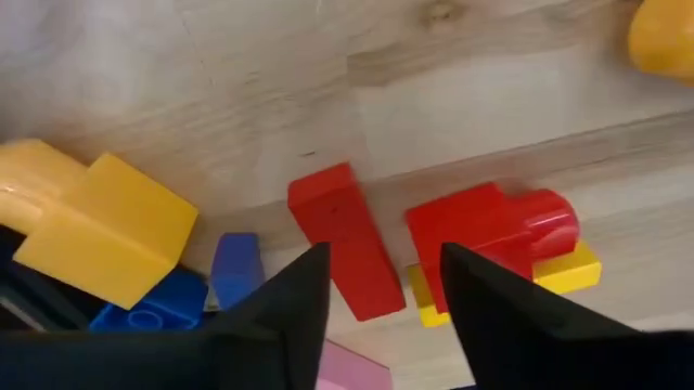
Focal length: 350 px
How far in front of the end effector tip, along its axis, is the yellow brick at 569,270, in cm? roughly 2.6 cm
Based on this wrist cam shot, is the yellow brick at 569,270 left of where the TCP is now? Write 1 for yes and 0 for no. 0
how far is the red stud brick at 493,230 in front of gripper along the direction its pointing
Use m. roughly 0.019 m
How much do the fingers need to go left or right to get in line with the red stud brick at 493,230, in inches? right: 1.7 in
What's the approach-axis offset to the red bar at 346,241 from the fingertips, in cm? roughly 2.2 cm
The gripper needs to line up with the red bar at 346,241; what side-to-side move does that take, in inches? left: 0.5 in
